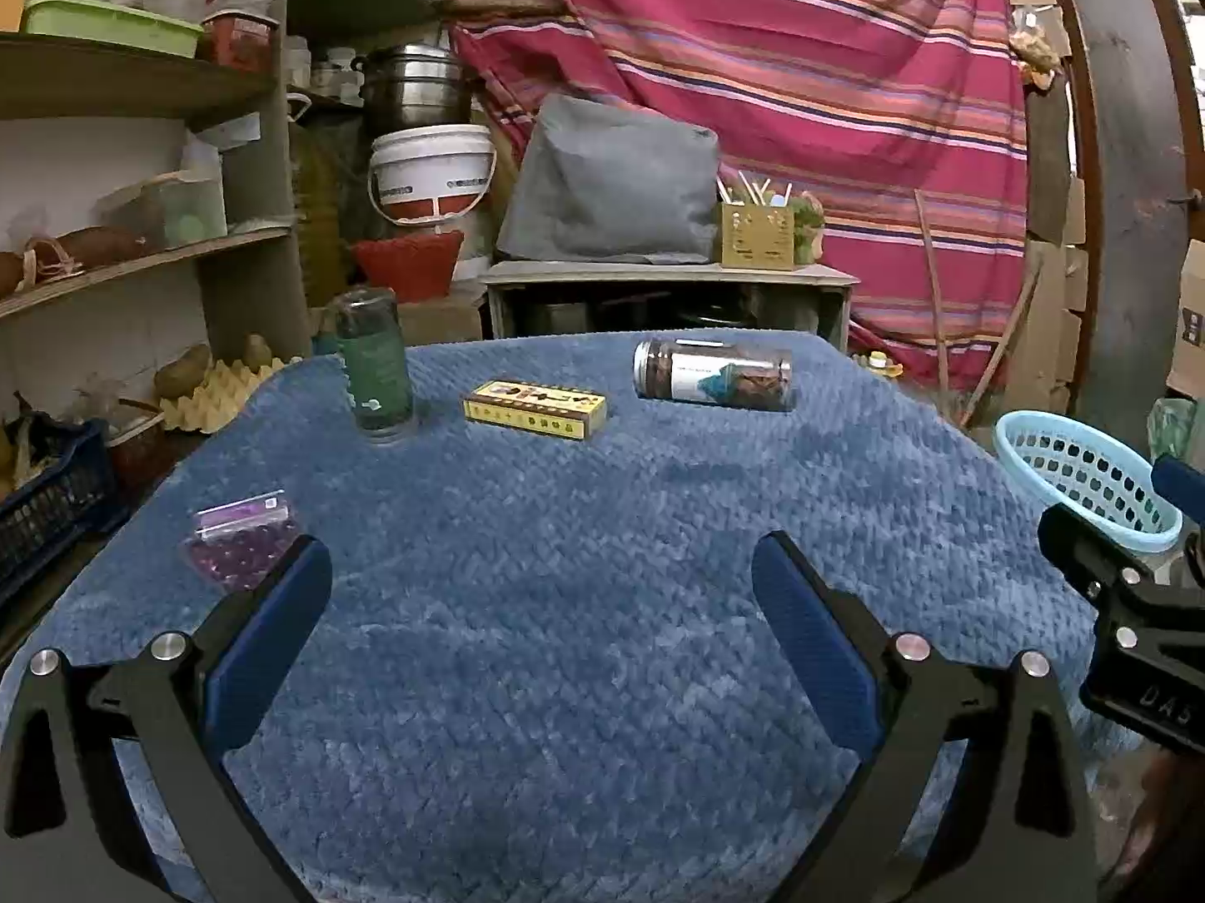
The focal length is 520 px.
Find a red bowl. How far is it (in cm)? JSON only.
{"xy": [415, 265], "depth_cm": 94.3}
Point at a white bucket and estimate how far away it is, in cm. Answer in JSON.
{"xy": [435, 171], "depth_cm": 105.8}
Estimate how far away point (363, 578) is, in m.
0.27
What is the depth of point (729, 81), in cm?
109.2
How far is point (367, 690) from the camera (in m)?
0.20
